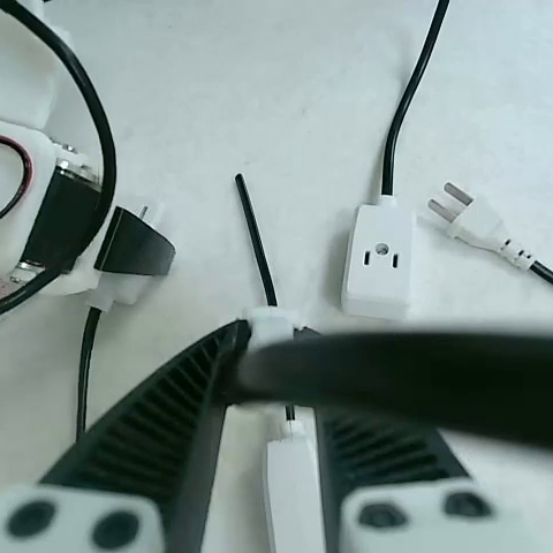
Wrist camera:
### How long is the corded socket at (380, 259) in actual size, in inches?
2.0 in

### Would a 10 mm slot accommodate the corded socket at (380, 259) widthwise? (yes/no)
No

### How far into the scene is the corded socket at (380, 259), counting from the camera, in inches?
8.6 in

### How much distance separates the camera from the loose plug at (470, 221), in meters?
0.224 m

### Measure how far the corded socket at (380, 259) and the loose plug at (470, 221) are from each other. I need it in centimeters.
4.3 cm

